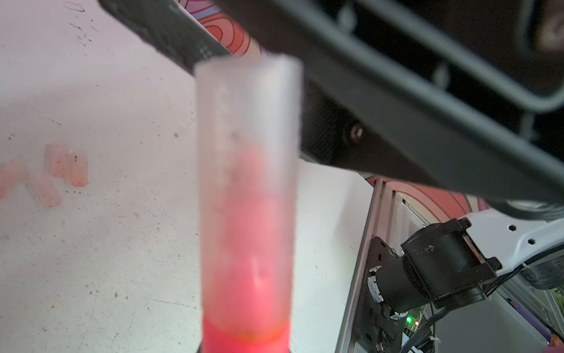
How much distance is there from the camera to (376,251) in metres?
0.503

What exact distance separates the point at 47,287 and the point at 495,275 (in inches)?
16.83

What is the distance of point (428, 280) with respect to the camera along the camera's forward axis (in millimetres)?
361

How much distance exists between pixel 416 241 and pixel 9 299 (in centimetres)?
41.6

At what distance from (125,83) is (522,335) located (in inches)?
33.84

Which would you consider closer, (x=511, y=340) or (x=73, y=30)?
(x=73, y=30)

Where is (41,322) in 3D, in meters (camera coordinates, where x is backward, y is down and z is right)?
(-0.190, 0.104, -0.182)

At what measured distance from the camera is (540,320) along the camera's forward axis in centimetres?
74.0

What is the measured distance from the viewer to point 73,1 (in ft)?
1.379

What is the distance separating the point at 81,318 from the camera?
207 millimetres

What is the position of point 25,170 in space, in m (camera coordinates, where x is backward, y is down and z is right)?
(-0.239, -0.005, -0.246)

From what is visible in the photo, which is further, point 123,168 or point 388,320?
point 388,320

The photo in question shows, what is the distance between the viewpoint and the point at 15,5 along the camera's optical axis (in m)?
0.343

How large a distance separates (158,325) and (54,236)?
119 millimetres

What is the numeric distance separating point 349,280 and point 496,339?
0.345 metres

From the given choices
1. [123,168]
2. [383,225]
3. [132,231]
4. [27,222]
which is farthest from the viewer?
[383,225]

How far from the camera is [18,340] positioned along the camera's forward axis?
6.99 inches

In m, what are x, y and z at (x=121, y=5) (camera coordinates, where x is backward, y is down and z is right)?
(-0.057, -0.035, -0.035)

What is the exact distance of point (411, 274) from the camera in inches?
15.24

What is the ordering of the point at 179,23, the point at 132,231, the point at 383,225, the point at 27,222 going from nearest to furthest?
the point at 179,23, the point at 27,222, the point at 132,231, the point at 383,225

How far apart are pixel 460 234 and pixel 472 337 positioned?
11.11 inches

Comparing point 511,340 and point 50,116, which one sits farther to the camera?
point 511,340

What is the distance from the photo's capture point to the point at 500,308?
654 mm
